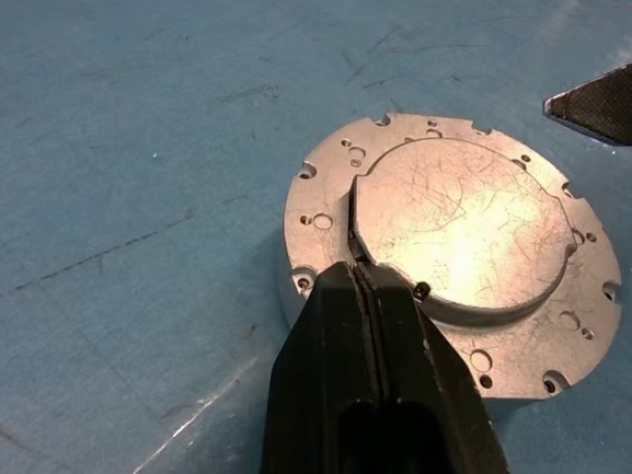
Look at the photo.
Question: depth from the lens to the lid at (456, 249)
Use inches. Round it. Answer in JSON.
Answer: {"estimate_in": 4}

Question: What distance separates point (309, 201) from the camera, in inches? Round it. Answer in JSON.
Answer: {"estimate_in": 5}

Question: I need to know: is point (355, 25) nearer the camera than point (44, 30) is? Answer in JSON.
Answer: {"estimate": false}

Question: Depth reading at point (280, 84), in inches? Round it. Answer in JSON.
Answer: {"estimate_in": 8}

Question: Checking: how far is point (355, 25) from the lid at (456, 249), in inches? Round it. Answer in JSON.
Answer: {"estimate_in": 8}

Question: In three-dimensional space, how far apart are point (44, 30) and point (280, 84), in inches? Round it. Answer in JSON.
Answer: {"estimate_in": 5}

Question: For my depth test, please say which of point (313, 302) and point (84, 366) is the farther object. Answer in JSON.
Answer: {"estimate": "point (84, 366)"}

